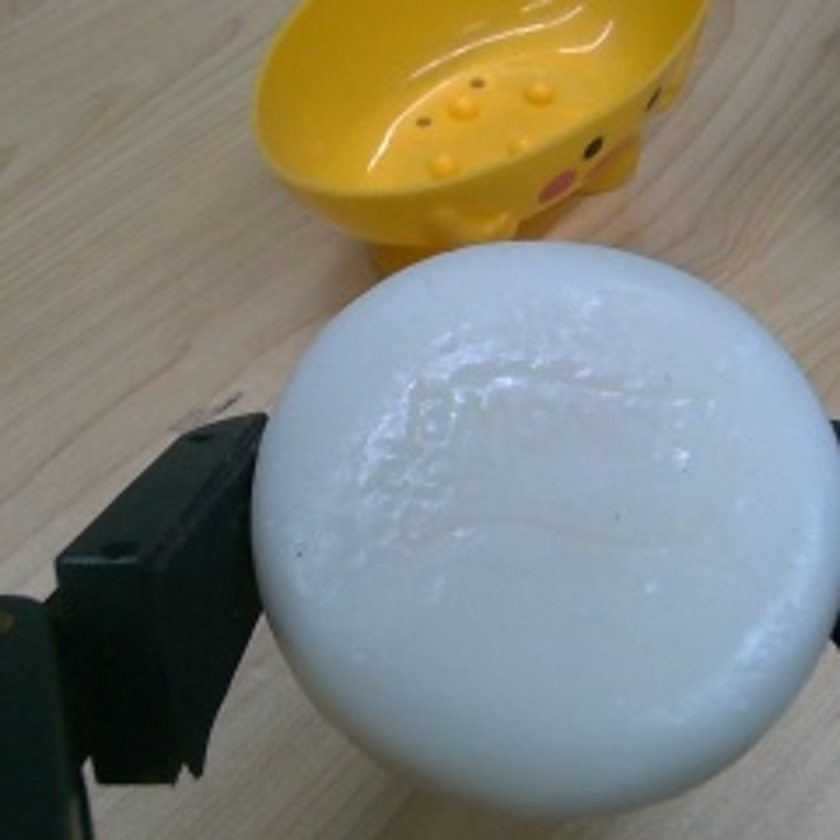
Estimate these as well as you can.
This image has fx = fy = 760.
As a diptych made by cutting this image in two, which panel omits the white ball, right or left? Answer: Left
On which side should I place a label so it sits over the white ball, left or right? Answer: Right
